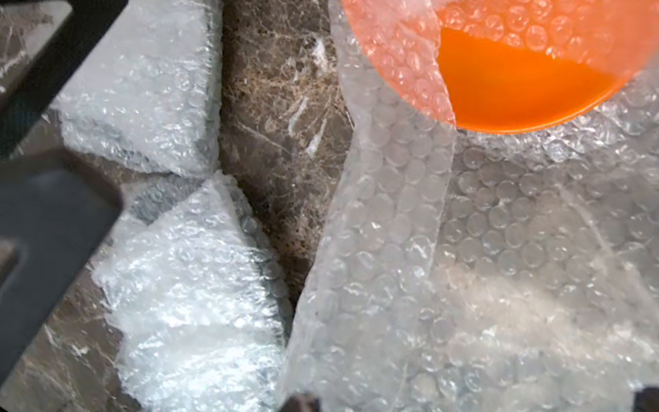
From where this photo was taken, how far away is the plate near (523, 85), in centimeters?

It's about 18.1 cm away.

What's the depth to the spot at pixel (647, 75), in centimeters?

16.0 cm, roughly.

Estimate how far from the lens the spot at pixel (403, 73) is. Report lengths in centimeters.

21.0 cm from the camera.

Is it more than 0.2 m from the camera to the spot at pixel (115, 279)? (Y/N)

Y

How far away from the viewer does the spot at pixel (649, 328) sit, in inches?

Somewhere near 7.2 in.

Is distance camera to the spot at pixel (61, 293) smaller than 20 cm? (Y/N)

Y

